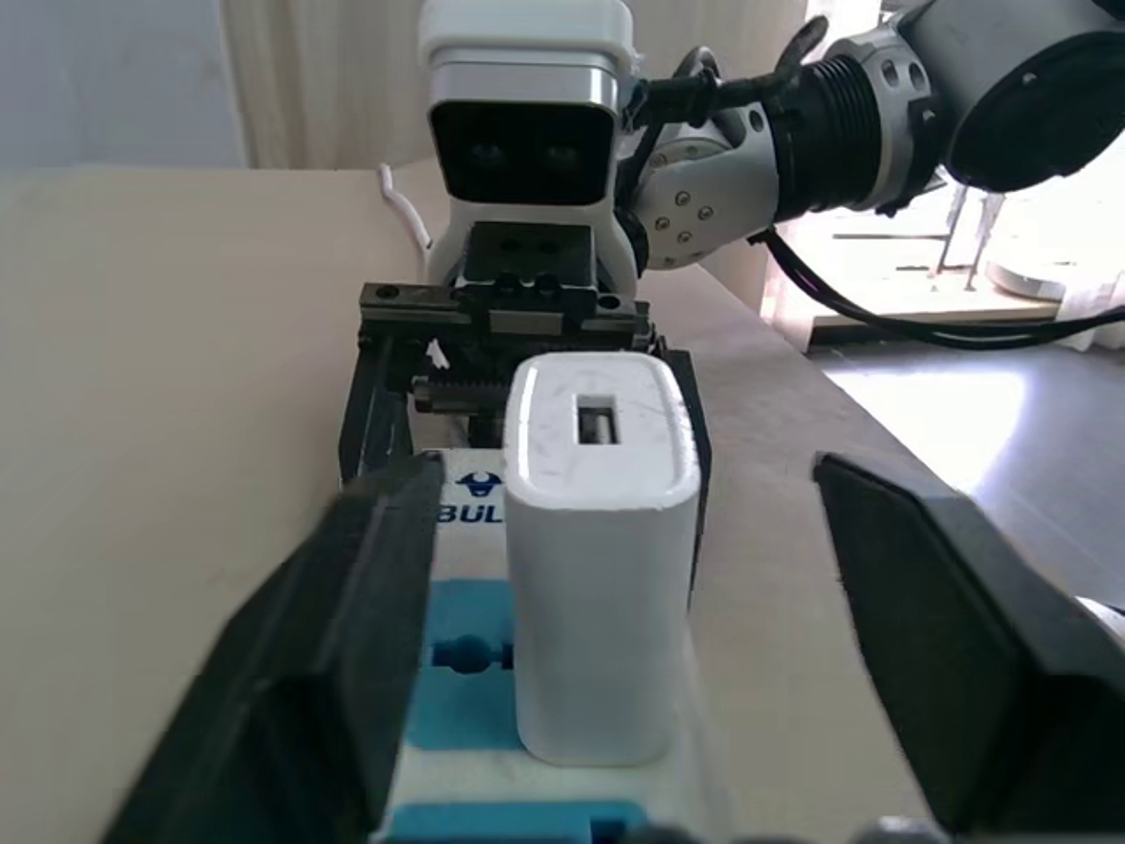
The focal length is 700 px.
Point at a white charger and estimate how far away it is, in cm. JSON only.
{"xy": [602, 554], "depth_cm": 9.1}
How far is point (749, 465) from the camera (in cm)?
25.0
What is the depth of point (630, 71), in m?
0.155
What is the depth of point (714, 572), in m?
0.202
